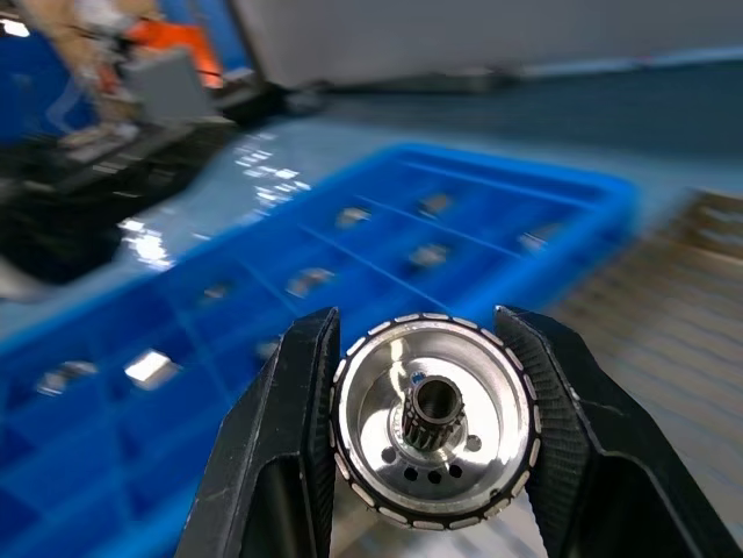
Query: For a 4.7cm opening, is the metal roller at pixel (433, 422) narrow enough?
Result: yes
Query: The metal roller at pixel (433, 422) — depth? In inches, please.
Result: 2.8in or so.
